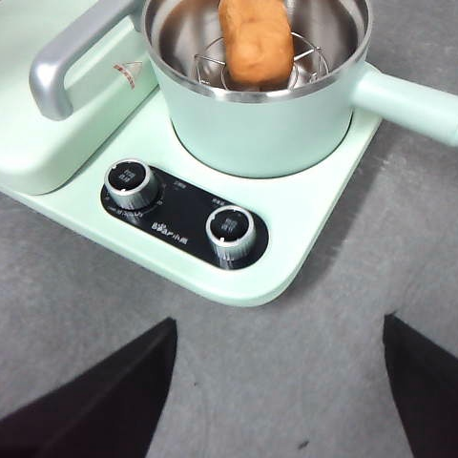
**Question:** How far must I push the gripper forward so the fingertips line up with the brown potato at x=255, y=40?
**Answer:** About 21.9 centimeters along the axis.

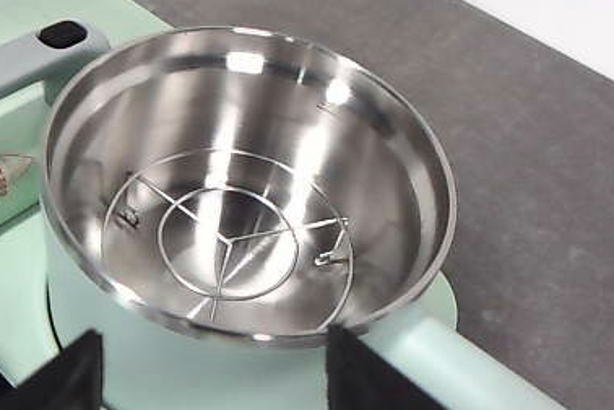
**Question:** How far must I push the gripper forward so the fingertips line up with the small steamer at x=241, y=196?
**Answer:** About 20.6 centimeters along the axis.

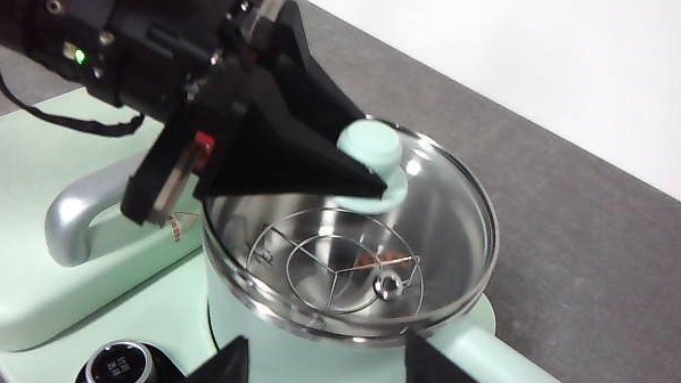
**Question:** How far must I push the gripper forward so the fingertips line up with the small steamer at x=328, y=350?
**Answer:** About 8.9 centimeters along the axis.

